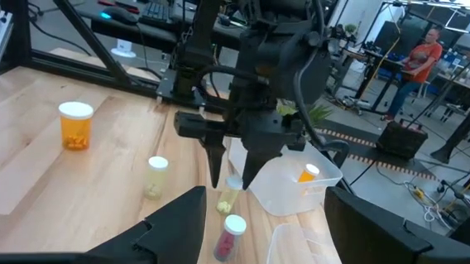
> If the end effector travels 58 cm straight along where it's pointed, does it stop short of the white cap at x=75, y=111?
no
> Left or right of the claw is the white cap at x=75, y=111?
left
